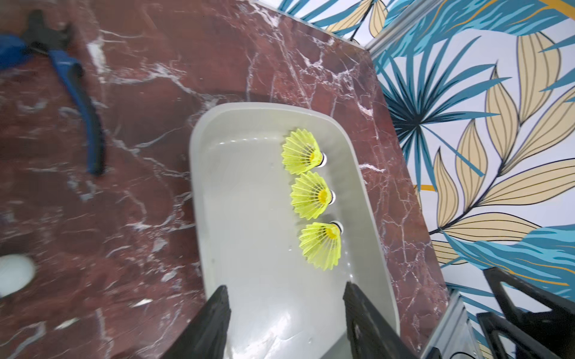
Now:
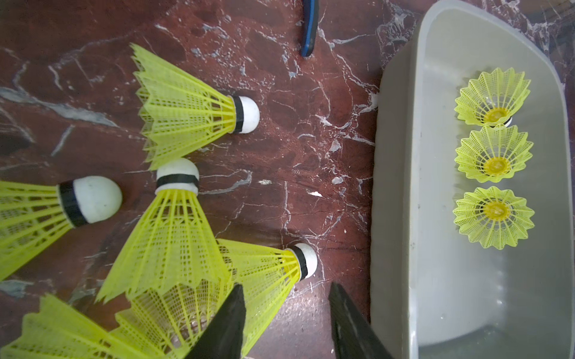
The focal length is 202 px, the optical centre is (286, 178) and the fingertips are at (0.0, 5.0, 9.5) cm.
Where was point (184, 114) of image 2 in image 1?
out of view
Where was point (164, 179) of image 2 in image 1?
out of view
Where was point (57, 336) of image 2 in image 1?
out of view
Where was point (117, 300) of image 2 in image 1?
out of view
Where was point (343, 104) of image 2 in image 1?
[161, 200]
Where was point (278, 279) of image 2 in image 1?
out of view
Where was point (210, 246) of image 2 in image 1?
out of view
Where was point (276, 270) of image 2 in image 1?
out of view
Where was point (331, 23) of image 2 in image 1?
[132, 130]
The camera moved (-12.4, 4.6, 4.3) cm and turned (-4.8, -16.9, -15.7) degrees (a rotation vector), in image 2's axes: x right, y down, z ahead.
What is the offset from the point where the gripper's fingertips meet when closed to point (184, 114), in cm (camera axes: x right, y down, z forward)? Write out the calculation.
In image 1: out of view, so can't triangulate
Depth ≈ 11.1 cm
Right of the camera ≈ -5.6 cm
Down from the camera ≈ -3.3 cm
Offset = (right, down, depth) - fingertips = (-5.6, -3.3, 11.1) - (0.0, 5.0, 9.5) = (-5.6, -8.3, 1.6) cm
Is that point where the fingertips would close? no
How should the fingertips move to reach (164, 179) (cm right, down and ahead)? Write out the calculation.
In image 1: out of view, so can't triangulate
Depth ≈ 12.6 cm
Right of the camera = (x - centre x) * depth / focal length = (164 - 286) * 12.6 / 202 = -7.6 cm
Down from the camera = (y - centre y) * depth / focal length = (179 - 178) * 12.6 / 202 = 0.1 cm
Offset = (right, down, depth) - fingertips = (-7.6, 0.1, 12.6) - (0.0, 5.0, 9.5) = (-7.6, -4.9, 3.1) cm
Is that point where the fingertips would close? no
